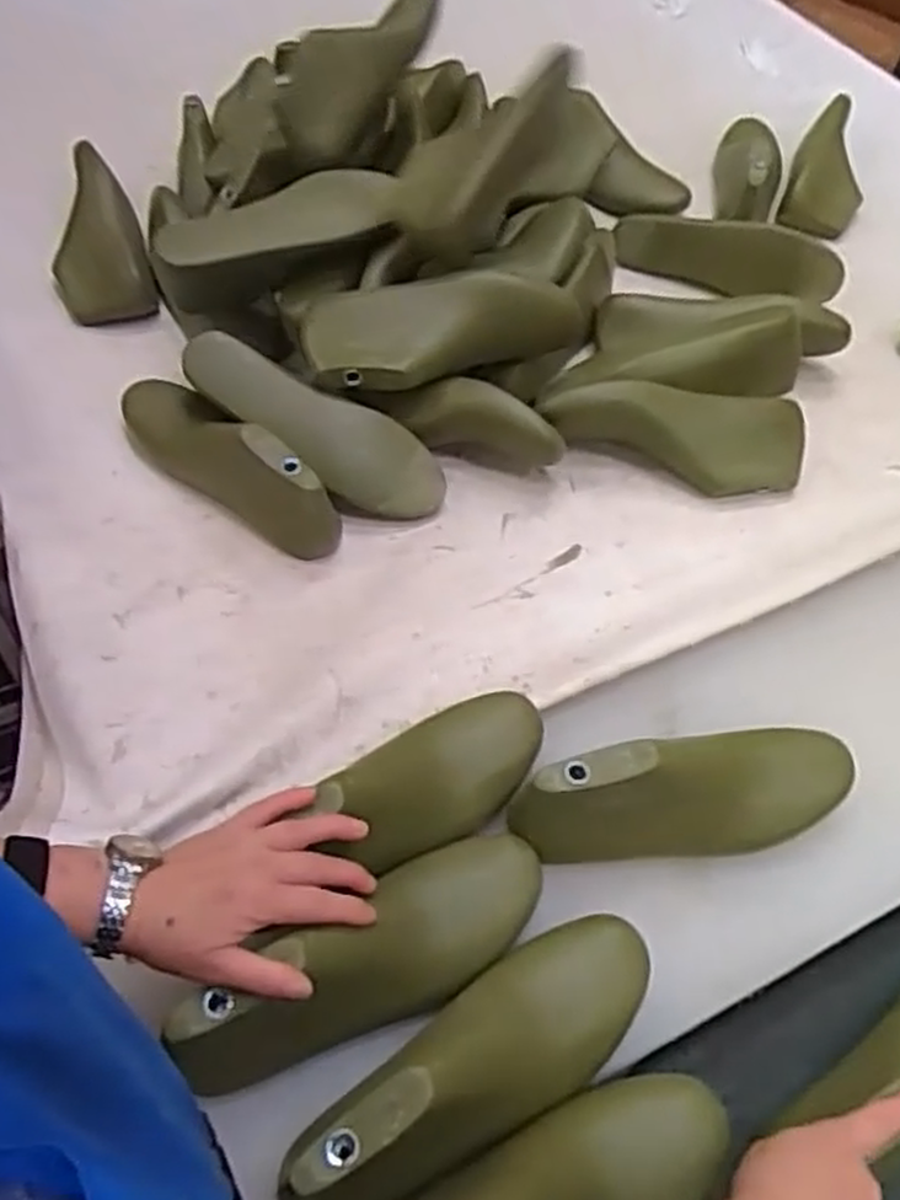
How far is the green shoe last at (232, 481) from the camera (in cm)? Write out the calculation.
Edge pixels: (123, 393), (340, 536)
Actual span ≈ 21.9 cm
Span in the image = √((340 − 123)² + (536 − 393)²) = 260 px
Focal length ≈ 940 px
Depth = focal length × actual span ÷ span in the image = 940 × 21.9 ÷ 260 = 79.2 cm
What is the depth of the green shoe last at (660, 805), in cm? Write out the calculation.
Edge pixels: (506, 815), (853, 781)
Actual span ≈ 23.2 cm
Span in the image = √((853 − 506)² + (815 − 781)²) = 349 px
Depth = focal length × actual span ÷ span in the image = 940 × 23.2 ÷ 349 = 62.5 cm
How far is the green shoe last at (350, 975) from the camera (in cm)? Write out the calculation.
Edge pixels: (180, 1070), (541, 865)
Actual span ≈ 24.7 cm
Span in the image = √((541 − 180)² + (1070 − 865)²) = 415 px
Depth = focal length × actual span ÷ span in the image = 940 × 24.7 ÷ 415 = 55.9 cm
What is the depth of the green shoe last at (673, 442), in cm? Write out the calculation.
Edge pixels: (538, 410), (804, 442)
Actual span ≈ 24.2 cm
Span in the image = √((804 − 538)² + (442 − 410)²) = 268 px
Depth = focal length × actual span ÷ span in the image = 940 × 24.2 ÷ 268 = 84.9 cm
